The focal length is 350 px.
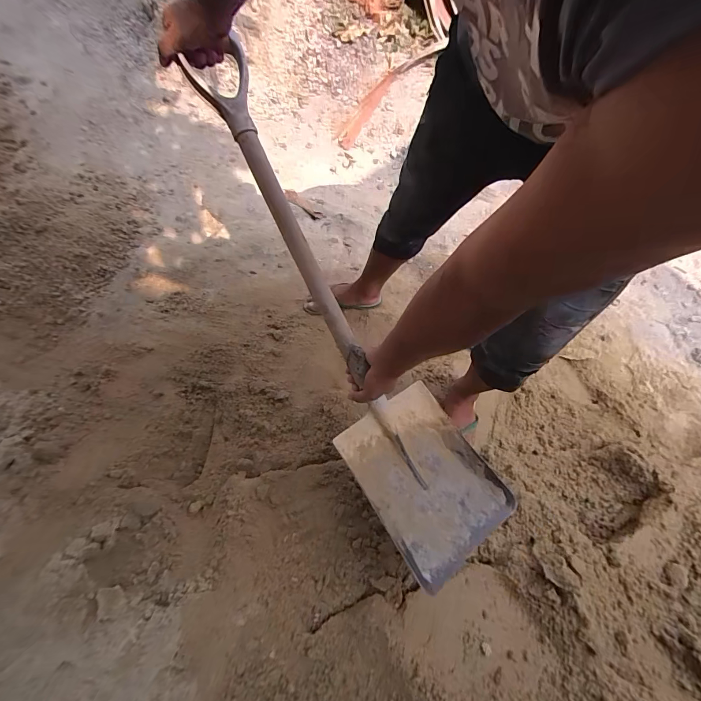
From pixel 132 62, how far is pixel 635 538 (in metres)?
2.883

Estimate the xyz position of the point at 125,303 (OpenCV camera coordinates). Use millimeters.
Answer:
(-723, -150, 1122)

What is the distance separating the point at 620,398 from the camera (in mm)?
1109

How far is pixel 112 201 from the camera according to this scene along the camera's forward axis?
4.441ft

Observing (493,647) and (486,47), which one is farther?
(493,647)

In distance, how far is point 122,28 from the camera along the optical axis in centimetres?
195.0

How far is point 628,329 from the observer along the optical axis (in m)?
1.231

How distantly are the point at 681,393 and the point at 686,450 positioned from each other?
0.214 meters

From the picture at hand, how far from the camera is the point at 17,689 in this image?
56.9 centimetres

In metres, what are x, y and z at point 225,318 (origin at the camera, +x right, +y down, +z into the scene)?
(-0.395, -0.103, 1.107)

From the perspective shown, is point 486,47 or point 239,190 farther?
point 239,190

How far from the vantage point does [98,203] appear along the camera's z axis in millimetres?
1312

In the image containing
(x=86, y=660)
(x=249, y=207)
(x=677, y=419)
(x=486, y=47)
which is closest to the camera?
(x=486, y=47)

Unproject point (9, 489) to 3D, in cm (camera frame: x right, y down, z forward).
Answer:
(-74.8, 30.4, 76.5)

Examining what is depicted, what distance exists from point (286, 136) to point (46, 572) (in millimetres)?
1708

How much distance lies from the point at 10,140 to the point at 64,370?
1.499 m

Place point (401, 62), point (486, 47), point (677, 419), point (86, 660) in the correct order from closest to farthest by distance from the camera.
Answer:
point (486, 47), point (86, 660), point (677, 419), point (401, 62)

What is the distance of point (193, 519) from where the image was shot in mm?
742

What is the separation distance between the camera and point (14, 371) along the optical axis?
3.146 ft

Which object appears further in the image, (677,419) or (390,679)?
(677,419)

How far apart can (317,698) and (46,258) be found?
1364 mm

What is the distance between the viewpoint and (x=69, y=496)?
0.745 meters

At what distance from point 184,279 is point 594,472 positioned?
1387 mm
